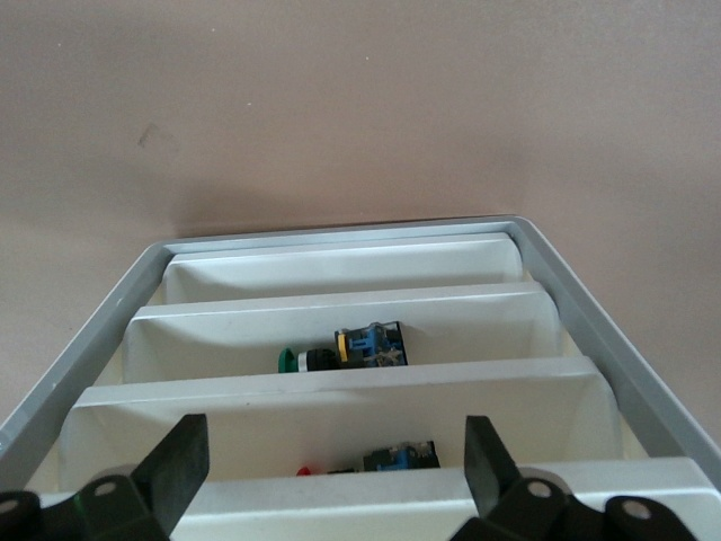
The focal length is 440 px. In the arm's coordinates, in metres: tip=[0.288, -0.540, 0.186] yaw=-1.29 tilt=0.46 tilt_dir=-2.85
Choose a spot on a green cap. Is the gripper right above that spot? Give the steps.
Green cap: pixel (286, 362)
Where the gripper would land: (346, 231)
Offset right in the picture ≈ -0.038 m
Offset up in the picture ≈ -0.047 m
Picture right, in the arm's axes = (cos(yaw), sin(yaw)) = (cos(-1.29), sin(-1.29)) = (0.277, -0.961)
Picture up, in the arm's axes = (-sin(yaw), cos(yaw)) = (0.961, 0.277)
Move = offset right × picture right + offset up × picture up = -0.038 × (0.277, -0.961) + (-0.047) × (0.961, 0.277) = (-0.056, 0.023) m
Target = tip + move = (0.288, -0.540) + (-0.056, 0.023) = (0.232, -0.517) m
Distance to move = √((-0.056)² + 0.023²) = 0.061 m
Lined up (within 0.02 m)? 0.061 ≥ 0.02, so no
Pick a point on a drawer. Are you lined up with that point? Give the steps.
Drawer: pixel (339, 411)
Where the gripper would land: (346, 231)
Offset right in the picture ≈ -0.001 m
Offset up in the picture ≈ -0.027 m
Picture right, in the arm's axes = (cos(yaw), sin(yaw)) = (cos(-1.29), sin(-1.29)) = (0.277, -0.961)
Picture up, in the arm's axes = (-sin(yaw), cos(yaw)) = (0.961, 0.277)
Move = offset right × picture right + offset up × picture up = -0.001 × (0.277, -0.961) + (-0.027) × (0.961, 0.277) = (-0.026, -0.007) m
Target = tip + move = (0.288, -0.540) + (-0.026, -0.007) = (0.262, -0.547) m
Distance to move = √((-0.026)² + (-0.007)²) = 0.027 m
Lined up (within 0.02 m)? 0.027 ≥ 0.02, so no
